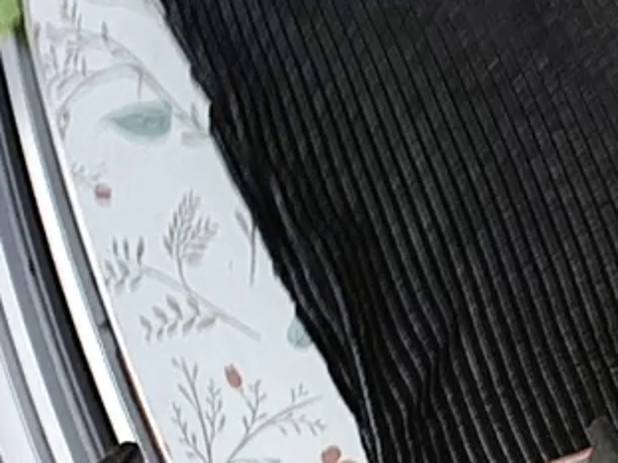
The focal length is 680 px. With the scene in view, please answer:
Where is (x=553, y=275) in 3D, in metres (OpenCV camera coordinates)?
(0.075, 0.015, 0.200)

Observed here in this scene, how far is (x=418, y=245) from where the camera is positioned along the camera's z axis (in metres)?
0.214

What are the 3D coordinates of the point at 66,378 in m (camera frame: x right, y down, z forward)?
(-0.102, 0.064, 0.272)

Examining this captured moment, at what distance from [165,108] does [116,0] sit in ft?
0.190

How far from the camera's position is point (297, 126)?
0.229m

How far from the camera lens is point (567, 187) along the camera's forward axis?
0.201m

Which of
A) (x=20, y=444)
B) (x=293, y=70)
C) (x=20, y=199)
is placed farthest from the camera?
(x=20, y=199)

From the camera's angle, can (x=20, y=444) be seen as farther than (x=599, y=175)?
Yes

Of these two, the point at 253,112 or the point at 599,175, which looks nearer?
the point at 599,175

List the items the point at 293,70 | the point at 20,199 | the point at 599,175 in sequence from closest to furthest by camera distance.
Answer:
the point at 599,175
the point at 293,70
the point at 20,199

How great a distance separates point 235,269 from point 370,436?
76mm

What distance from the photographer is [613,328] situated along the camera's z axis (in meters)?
0.190

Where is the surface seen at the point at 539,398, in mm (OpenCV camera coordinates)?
(69, 52, 196)

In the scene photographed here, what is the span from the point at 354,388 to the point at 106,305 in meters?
0.106

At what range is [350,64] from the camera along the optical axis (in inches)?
8.90

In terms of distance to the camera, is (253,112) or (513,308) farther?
(253,112)

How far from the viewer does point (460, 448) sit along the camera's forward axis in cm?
19.9

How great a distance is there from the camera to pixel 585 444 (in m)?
0.190

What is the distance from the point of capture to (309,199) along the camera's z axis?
0.225 m

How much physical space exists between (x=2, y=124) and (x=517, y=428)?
0.855 feet

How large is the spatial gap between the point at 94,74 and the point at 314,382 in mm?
152

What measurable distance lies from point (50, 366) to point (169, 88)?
12.5 cm

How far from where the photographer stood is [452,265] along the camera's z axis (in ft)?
0.689
